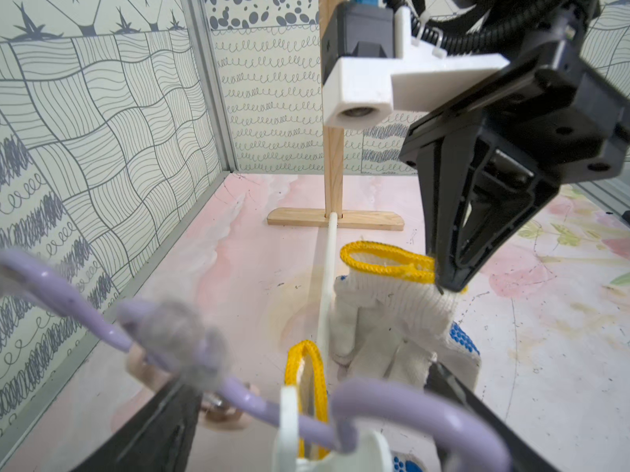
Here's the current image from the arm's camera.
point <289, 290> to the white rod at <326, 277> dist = 5 centimeters.
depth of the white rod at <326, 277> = 34 centimeters.
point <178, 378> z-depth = 9 centimeters.
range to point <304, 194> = 53 centimeters.
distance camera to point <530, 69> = 12 centimeters.
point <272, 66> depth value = 55 centimeters.
